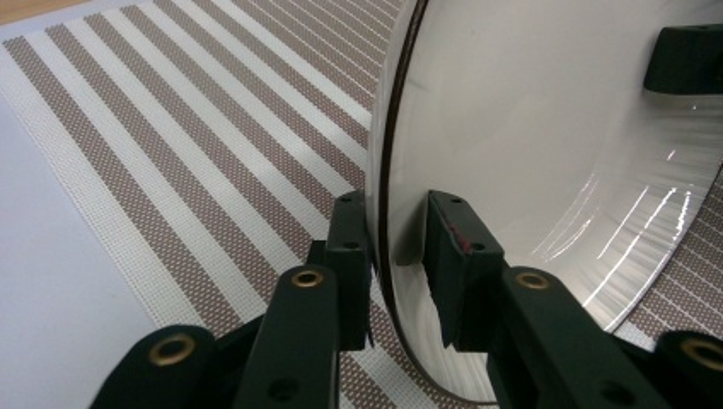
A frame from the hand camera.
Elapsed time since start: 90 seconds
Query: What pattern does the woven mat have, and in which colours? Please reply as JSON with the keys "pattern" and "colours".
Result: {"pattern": "stripes", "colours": ["brown", "white"]}
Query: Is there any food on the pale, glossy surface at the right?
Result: No, it's empty.
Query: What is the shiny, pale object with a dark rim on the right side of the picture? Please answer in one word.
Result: Plate
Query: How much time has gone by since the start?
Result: 90 seconds have gone by since the start.
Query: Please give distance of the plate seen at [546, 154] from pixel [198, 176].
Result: 157 mm
